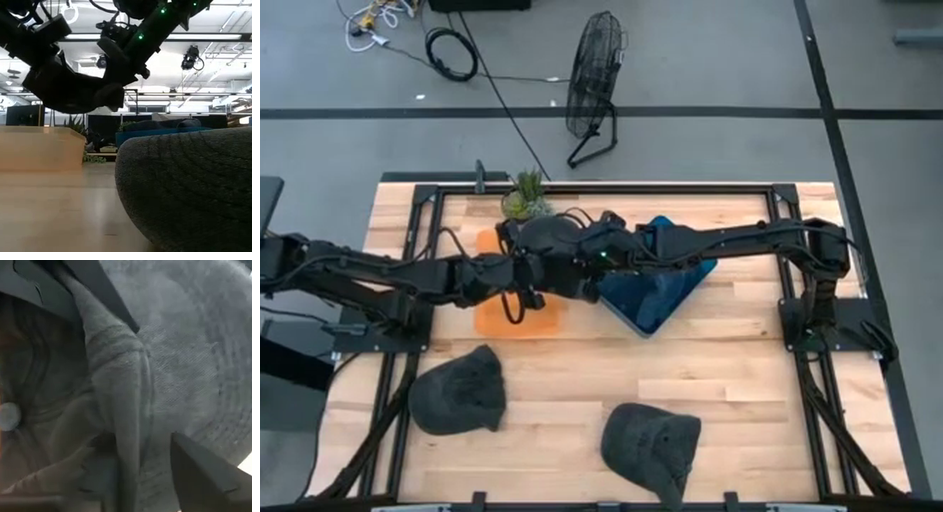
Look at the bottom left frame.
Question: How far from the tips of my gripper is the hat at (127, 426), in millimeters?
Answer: 25 mm

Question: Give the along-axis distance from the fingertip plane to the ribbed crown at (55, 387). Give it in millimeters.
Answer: 23 mm

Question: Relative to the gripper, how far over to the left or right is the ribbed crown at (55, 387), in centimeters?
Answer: 4.6 cm left

